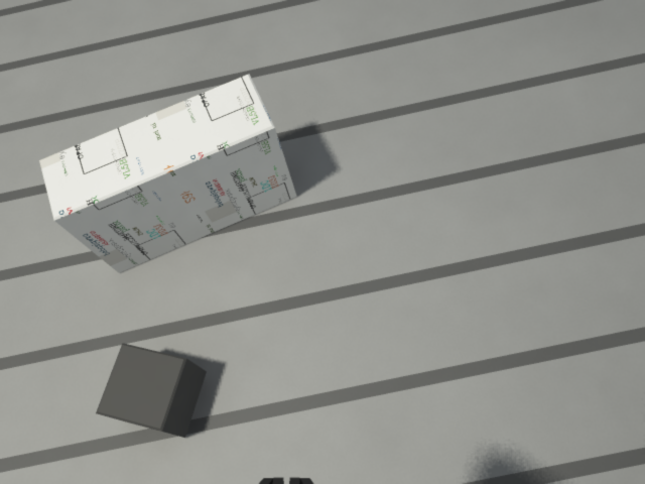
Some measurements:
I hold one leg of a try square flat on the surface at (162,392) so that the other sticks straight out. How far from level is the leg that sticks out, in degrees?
roughly 90 deg

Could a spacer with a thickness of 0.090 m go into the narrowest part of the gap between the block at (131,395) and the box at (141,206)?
no

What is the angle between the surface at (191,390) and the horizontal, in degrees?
roughly 90 deg

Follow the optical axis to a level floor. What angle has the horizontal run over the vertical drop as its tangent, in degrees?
roughly 24 deg

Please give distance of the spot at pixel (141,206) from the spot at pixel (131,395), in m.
roughly 0.073 m

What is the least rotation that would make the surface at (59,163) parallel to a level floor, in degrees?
roughly 0 deg

